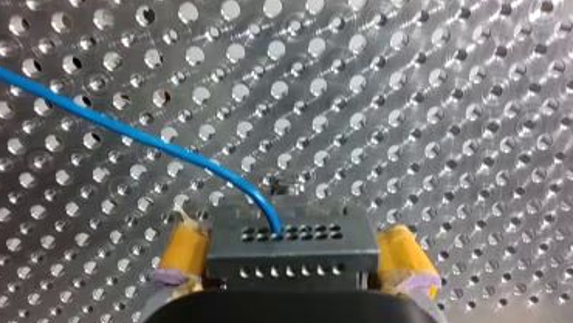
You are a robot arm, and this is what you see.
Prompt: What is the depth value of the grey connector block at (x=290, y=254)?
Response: approximately 4.3 inches

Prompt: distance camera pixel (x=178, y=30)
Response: approximately 8.8 inches

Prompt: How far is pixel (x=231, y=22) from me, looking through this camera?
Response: approximately 8.8 inches

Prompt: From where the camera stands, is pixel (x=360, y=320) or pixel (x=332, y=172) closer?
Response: pixel (x=360, y=320)

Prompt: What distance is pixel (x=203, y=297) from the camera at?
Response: approximately 3.1 inches

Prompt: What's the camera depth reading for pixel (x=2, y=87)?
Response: approximately 9.2 inches

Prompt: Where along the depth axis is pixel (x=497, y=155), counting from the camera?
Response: approximately 10.0 inches

